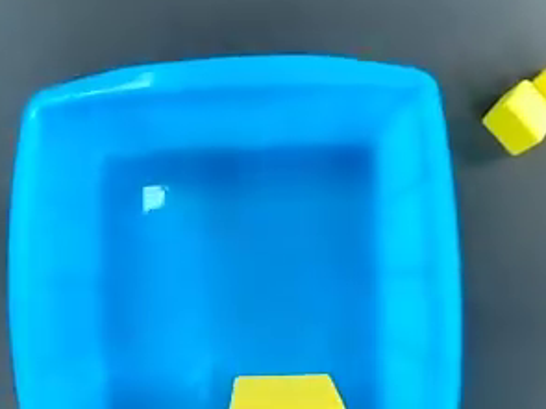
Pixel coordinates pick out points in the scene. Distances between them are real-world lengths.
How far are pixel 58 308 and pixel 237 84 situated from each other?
0.395 ft

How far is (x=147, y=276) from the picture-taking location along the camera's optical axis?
0.193 metres

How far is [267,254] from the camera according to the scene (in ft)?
0.643

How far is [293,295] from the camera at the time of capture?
0.630ft

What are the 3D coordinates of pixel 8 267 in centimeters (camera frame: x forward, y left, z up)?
(19.6, 16.2, -3.0)

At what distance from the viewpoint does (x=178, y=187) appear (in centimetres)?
20.2

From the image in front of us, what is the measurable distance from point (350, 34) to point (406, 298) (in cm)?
16.2

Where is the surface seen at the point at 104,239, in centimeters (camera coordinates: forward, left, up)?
(19.5, 9.0, -1.6)

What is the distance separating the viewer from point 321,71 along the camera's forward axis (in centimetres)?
14.2

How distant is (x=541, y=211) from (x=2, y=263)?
0.336 metres

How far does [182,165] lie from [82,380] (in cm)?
12.1

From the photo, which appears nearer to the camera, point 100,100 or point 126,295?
point 100,100

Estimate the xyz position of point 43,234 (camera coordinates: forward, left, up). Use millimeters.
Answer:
(143, 96, -8)

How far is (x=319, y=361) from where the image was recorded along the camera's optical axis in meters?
0.186

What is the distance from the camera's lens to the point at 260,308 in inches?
7.51

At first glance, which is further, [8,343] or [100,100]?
[8,343]

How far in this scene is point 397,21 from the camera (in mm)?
228

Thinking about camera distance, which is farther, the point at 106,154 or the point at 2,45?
the point at 2,45

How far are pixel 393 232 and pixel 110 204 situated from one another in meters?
0.147

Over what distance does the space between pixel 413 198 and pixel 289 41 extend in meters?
0.128

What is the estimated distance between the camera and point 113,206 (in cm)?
20.0

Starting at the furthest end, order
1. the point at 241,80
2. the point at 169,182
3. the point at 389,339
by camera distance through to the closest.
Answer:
the point at 169,182 → the point at 389,339 → the point at 241,80

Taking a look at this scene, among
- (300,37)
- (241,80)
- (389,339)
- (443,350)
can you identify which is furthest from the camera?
(300,37)
